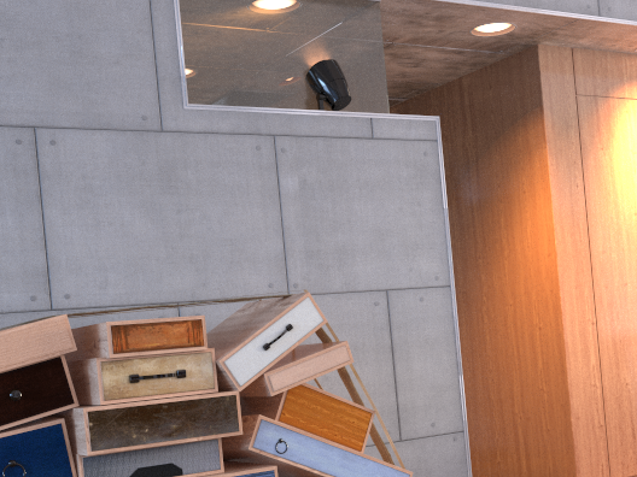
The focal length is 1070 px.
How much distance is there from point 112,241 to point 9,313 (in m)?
0.49

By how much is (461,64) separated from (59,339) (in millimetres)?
3745

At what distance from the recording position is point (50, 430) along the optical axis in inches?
134

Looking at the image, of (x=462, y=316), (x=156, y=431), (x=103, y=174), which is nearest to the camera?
(x=156, y=431)

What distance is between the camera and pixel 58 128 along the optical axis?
14.1ft

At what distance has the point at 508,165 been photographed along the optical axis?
640cm

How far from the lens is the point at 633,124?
647 centimetres

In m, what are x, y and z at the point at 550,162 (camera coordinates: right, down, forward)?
(1.33, -0.44, 6.10)

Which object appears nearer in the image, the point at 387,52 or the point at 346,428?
the point at 346,428

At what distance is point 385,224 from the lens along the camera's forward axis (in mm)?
4928

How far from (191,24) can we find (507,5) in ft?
5.48

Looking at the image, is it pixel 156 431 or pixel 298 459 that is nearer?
pixel 156 431

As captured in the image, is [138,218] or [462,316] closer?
[138,218]

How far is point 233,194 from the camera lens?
4585mm

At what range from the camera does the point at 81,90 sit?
433cm

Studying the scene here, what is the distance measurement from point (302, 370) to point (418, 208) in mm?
1504

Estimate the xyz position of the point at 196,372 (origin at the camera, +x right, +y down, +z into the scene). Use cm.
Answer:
(-41, 45, 359)

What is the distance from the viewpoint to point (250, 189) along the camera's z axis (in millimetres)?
4624

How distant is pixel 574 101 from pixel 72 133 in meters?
3.15

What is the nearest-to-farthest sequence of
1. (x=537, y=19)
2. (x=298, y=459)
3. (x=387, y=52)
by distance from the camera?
(x=298, y=459) < (x=537, y=19) < (x=387, y=52)

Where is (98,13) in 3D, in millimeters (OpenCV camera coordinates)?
(-854, -872, 4412)

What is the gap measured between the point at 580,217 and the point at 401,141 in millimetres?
1643

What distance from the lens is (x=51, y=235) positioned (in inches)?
165
